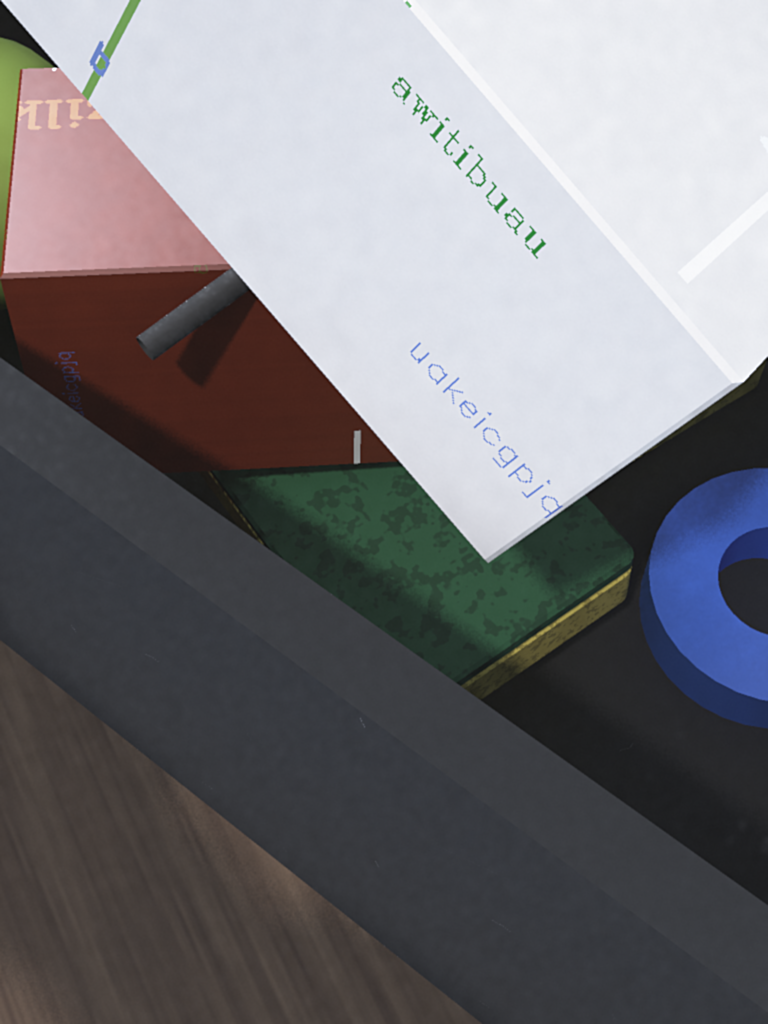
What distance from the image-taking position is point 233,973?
1.176 ft

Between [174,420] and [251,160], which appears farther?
[174,420]

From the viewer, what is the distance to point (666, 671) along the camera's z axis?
0.39 meters

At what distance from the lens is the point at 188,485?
1.376 feet

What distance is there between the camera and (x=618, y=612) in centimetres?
39.8

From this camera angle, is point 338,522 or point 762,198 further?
point 338,522

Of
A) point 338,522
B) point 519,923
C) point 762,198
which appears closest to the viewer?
point 762,198

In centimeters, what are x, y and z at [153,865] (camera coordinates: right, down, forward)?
(-5.9, 9.0, 37.1)

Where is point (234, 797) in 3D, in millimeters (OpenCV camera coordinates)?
(-35, 67, 341)

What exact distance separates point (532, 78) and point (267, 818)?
199mm

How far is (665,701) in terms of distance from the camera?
15.18 inches

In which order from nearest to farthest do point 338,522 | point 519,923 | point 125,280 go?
point 519,923 → point 125,280 → point 338,522

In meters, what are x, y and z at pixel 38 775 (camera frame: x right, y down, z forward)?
(-0.091, 0.070, 0.383)

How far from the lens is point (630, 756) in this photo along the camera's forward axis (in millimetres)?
379

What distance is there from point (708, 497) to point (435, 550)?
8.7 centimetres

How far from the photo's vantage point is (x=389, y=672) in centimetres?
21.3

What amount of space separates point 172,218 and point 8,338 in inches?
6.28

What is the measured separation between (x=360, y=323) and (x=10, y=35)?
0.989 feet

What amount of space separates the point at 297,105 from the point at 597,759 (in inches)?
8.94

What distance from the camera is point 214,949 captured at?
0.36m

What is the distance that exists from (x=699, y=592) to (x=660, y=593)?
0.033 ft

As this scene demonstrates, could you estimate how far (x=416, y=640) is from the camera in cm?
34.0
